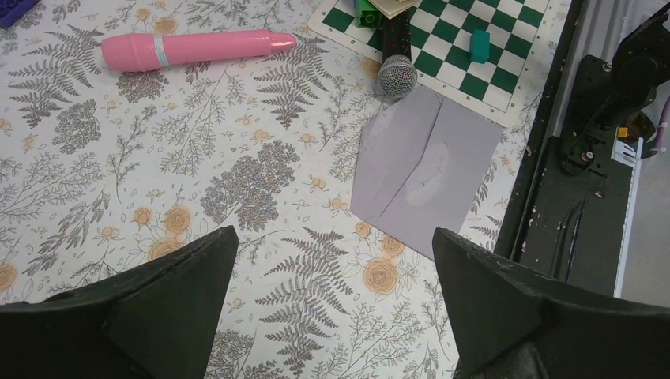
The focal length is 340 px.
the toy microphone at (x=136, y=51) to the envelope at (x=429, y=141) dist (cm)	38.2
the envelope at (x=429, y=141) width (cm)	16.3
